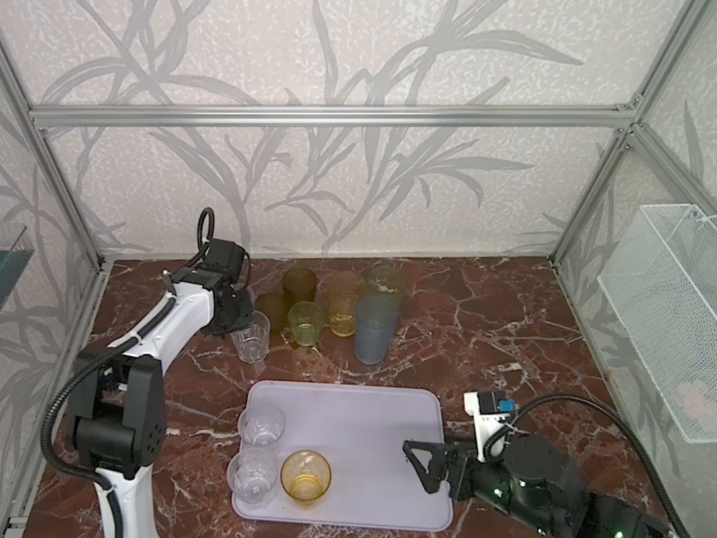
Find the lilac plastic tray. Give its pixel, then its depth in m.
(363, 431), 0.967 m
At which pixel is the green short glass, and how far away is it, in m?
(306, 317), 1.072 m
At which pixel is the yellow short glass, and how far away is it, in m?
(306, 474), 0.869 m
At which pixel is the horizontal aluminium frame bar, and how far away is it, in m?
(594, 117), 0.969 m
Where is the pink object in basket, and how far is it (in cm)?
(694, 396), 76.8 cm
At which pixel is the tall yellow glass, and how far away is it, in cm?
(340, 289), 104.8 cm
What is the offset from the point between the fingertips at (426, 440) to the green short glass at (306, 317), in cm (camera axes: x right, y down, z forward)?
-18.1, -17.4, 33.6
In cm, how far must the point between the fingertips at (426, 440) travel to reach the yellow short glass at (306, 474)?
24.6
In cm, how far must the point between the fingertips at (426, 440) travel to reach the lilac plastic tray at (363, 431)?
24.5
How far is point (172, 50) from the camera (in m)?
0.891
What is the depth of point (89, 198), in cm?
113.7
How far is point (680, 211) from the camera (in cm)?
82.1
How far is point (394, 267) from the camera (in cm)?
122.9
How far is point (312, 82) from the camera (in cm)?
94.2
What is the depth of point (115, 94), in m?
0.951
